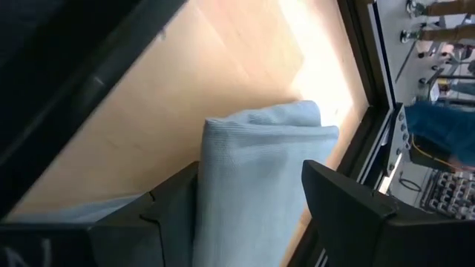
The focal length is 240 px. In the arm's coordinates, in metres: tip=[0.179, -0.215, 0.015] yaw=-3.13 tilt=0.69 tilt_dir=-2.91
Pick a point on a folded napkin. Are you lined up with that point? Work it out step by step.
Folded napkin: at (252, 178)
Going straight down, the gripper lands at: (254, 173)
Offset right in the picture ≈ -0.001 m
Offset up in the picture ≈ -0.003 m
Picture right, in the arm's axes = (cos(yaw), sin(yaw)) = (cos(-3.13), sin(-3.13)) = (-1.000, -0.012)
Picture up, in the arm's axes = (-sin(yaw), cos(yaw)) = (0.012, -1.000)
Move = offset right · picture right + offset up · picture up = -0.001 · (-1.000, -0.012) + (-0.003) · (0.012, -1.000) = (0.001, 0.003) m
New position = tip + move = (0.179, -0.215) + (0.001, 0.003) = (0.180, -0.212) m
Distance to move = √(0.001² + 0.003²) = 0.003 m
Lined up (within 0.02 m)? 0.003 < 0.02, so yes
